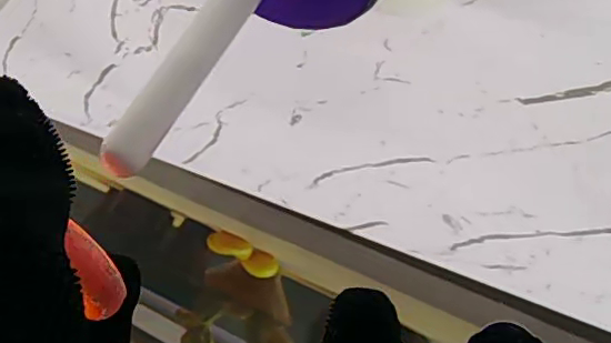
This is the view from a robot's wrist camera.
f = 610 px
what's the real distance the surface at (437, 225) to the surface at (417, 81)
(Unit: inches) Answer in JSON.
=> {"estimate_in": 4.7}
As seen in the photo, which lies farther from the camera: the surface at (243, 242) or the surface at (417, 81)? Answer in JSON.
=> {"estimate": "surface at (243, 242)"}
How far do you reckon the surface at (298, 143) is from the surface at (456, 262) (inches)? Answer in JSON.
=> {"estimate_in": 4.7}
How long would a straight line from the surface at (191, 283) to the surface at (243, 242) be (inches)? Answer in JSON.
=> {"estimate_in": 3.1}
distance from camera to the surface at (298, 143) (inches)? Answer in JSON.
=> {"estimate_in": 13.8}
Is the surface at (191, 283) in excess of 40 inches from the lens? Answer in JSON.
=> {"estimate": false}
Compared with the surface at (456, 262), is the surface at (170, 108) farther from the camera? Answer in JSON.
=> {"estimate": false}
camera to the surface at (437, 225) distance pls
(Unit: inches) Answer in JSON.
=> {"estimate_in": 13.9}
